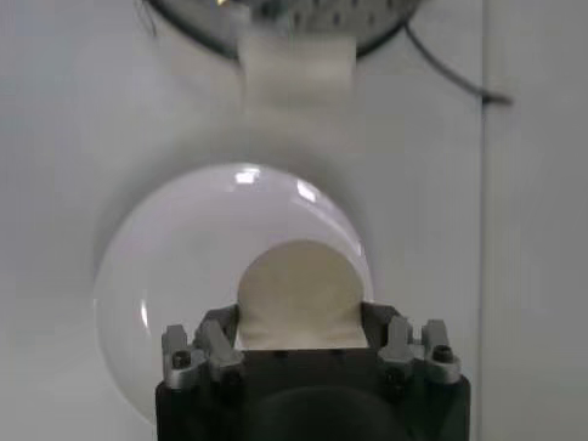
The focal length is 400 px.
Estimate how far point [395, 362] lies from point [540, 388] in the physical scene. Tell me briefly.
The vector from point [540, 388] to point [395, 362] has a length of 54.0 cm.
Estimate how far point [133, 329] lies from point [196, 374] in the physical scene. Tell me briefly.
The vector from point [196, 374] to point [133, 329] has a length of 32.8 cm.
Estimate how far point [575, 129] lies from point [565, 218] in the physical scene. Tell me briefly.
The vector from point [565, 218] to point [575, 129] has a length of 12.7 cm.
